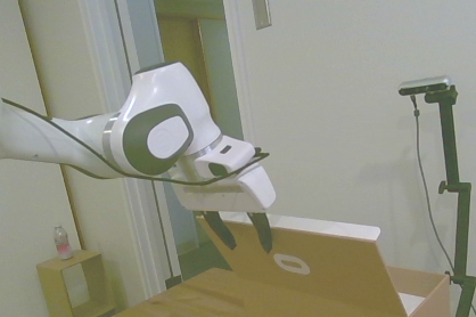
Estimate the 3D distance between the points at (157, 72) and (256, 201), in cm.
23.3
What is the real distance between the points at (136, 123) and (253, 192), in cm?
19.6
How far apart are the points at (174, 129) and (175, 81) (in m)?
0.073
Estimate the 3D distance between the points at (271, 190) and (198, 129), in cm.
14.5
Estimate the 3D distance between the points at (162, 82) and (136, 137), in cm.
9.4
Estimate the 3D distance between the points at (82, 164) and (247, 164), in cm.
23.9
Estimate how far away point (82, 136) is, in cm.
64.0
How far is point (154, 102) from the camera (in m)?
0.609
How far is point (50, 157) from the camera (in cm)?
61.1
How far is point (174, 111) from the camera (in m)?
0.612
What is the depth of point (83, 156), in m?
0.644
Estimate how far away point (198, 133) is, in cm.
66.6
